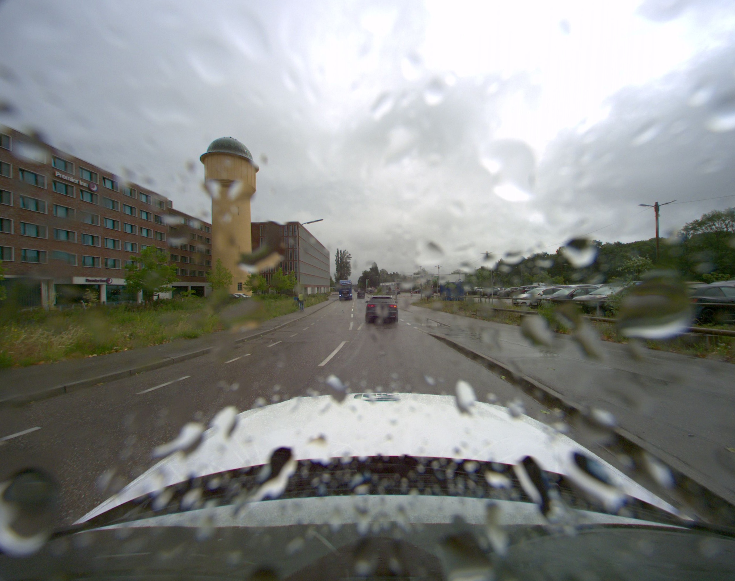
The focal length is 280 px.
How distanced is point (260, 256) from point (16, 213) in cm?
4688

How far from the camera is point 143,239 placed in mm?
48143

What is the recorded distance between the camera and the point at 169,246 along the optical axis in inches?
2368

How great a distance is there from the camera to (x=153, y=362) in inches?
240

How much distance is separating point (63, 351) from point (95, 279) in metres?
43.0

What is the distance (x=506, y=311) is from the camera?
14.6m

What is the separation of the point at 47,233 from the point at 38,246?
2022mm

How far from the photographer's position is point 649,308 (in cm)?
886

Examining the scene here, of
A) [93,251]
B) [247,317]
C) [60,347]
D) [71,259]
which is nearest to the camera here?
[60,347]

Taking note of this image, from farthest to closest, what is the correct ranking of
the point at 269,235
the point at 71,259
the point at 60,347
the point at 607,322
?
the point at 269,235 > the point at 71,259 > the point at 607,322 > the point at 60,347

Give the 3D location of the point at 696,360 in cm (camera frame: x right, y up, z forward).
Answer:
(615, -134, 522)

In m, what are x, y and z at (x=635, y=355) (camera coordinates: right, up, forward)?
(5.25, -1.32, 5.50)

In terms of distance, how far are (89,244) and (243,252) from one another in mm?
27314

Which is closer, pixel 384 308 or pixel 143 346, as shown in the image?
pixel 143 346

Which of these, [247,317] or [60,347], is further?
[247,317]

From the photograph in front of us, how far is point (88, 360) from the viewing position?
6.88m

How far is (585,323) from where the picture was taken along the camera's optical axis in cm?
1004

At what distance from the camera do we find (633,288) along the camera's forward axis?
30.5 feet

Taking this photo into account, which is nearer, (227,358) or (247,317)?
(227,358)

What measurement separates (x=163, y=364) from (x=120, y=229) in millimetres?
52665

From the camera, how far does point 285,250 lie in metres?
77.7

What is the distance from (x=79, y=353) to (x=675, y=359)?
12813 mm

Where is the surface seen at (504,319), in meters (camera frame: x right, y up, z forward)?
(6.08, -1.38, 12.65)
